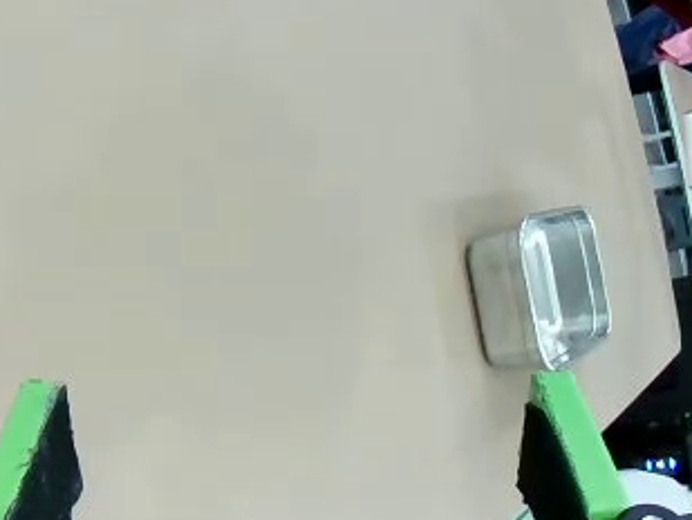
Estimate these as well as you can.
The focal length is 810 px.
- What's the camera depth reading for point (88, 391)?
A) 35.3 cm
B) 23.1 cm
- A
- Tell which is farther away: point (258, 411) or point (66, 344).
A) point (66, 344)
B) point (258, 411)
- B
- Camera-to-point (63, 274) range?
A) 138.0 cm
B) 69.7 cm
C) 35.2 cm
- C
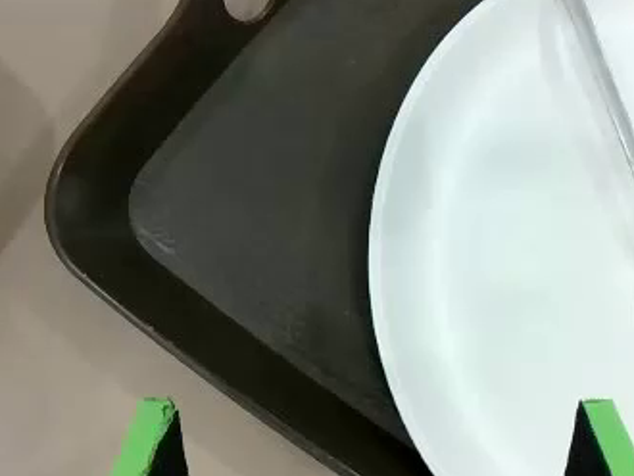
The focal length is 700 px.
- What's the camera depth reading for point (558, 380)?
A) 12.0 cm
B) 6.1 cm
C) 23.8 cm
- C
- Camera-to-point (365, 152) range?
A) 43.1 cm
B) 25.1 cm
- B
